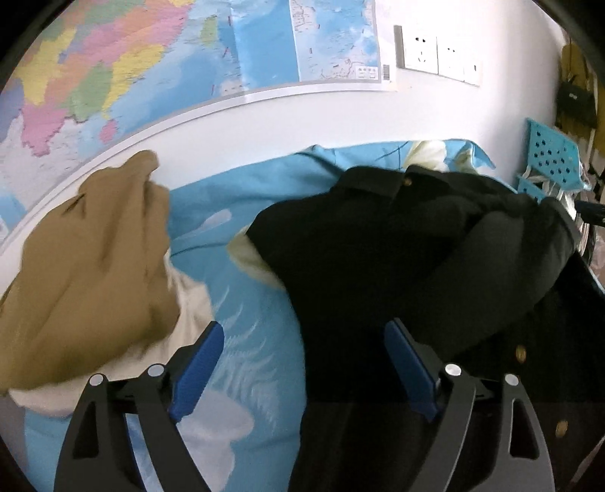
Which is nearer to the camera, would you say: the blue flowered sheet at (261, 333) or the large black coat at (397, 257)? Answer: The large black coat
Pixel (249, 429) is less than 0.052m from camera, true? Answer yes or no. Answer: No
As seen in the photo, which lies farther from the camera: pixel (286, 189) or pixel (150, 270)? Answer: Pixel (286, 189)
distance from camera to pixel (334, 287) (m)? Answer: ~0.162m
